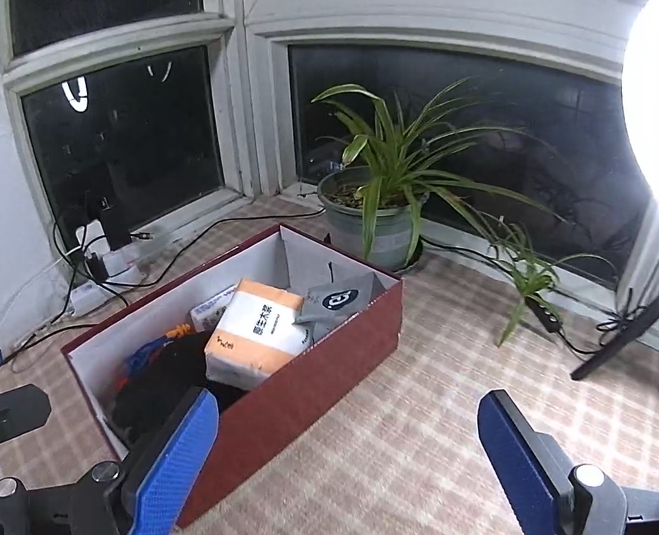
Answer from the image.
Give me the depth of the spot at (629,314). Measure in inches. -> Its depth is about 14.0 in.
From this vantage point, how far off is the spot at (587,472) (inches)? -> Its depth is about 2.5 in.
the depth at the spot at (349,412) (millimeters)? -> Approximately 377 mm.
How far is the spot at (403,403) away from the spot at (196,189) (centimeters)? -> Around 59.0 cm.
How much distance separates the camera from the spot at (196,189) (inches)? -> About 29.6 in.
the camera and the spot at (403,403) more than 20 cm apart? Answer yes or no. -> yes
